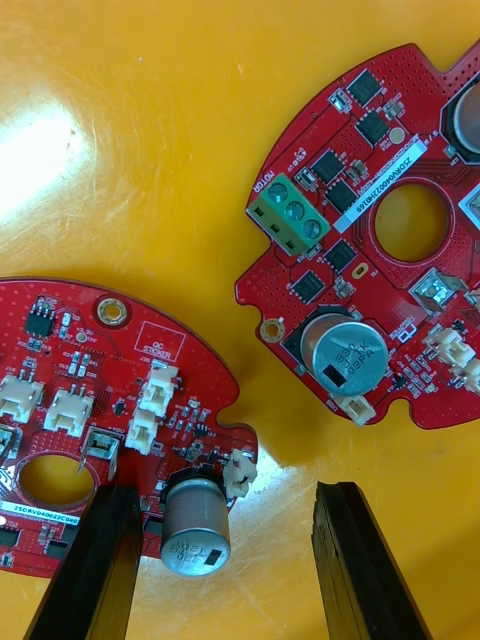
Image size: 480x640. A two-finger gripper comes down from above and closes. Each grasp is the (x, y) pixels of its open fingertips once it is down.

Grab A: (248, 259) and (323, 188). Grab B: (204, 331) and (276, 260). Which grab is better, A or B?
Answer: A

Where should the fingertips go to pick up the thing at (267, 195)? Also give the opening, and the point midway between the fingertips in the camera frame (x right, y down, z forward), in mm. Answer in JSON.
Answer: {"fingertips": [[235, 267], [330, 169]], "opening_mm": 31, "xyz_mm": [12, -21, 89]}

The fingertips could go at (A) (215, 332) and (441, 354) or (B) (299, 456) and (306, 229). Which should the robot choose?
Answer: A

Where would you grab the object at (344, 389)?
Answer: [[280, 410], [383, 279]]

